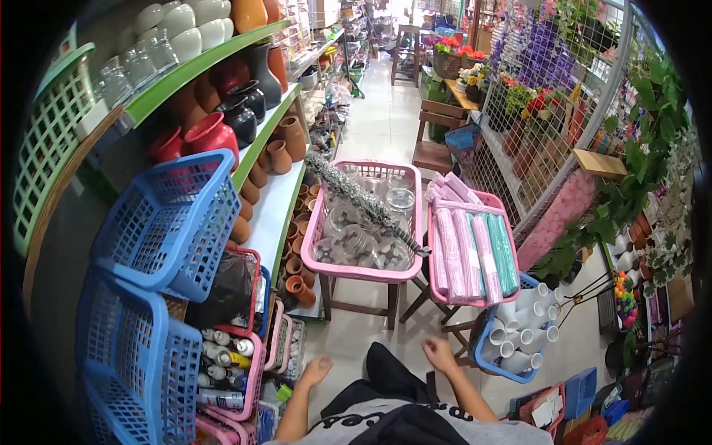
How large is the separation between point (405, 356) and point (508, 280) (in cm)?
98.5

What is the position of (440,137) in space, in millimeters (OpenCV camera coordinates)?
(820, -864, 2145)

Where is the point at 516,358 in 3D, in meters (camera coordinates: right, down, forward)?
(0.558, 0.495, 0.561)

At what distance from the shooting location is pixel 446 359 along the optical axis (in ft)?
1.470

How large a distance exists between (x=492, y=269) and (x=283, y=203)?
2.925 ft

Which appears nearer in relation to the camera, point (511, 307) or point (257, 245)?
point (511, 307)

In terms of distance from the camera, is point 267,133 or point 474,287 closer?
point 474,287

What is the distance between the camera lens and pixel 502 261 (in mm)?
621

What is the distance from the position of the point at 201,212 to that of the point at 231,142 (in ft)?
0.991

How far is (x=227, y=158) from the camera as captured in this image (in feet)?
1.196

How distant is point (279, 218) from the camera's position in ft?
3.151

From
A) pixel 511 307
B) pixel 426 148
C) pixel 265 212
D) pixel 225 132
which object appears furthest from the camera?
pixel 426 148

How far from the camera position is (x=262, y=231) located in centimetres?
93.0

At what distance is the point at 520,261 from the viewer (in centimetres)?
83.5

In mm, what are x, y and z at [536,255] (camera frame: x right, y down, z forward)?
(749, 151, 749)

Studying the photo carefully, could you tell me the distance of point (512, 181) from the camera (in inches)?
38.89

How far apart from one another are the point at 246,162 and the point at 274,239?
0.389 meters

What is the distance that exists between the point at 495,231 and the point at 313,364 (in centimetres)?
71.3

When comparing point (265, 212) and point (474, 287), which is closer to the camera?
point (474, 287)

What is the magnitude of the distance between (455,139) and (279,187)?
1148mm

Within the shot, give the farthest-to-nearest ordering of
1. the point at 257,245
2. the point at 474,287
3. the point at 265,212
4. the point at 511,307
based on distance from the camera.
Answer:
1. the point at 265,212
2. the point at 257,245
3. the point at 511,307
4. the point at 474,287

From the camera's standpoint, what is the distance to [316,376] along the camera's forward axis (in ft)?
1.541

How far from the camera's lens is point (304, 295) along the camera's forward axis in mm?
1102
